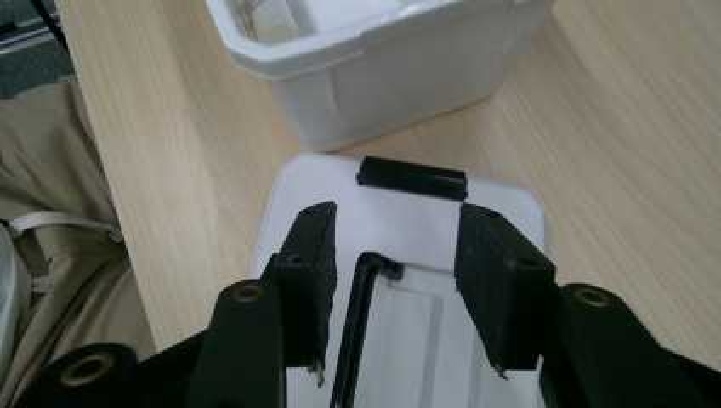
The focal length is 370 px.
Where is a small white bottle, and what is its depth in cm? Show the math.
Location: (274, 22)
Edge pixels: (252, 22), (295, 22)
Size in pixels = 295 - 252 = 43 px
True size ≈ 3.2 cm
Distance from the camera = focal length · true size / size in pixels = 370 · 3.2 / 43 = 27.5 cm
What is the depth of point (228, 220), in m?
0.26
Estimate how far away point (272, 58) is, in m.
0.13
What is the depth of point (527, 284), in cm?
7.0
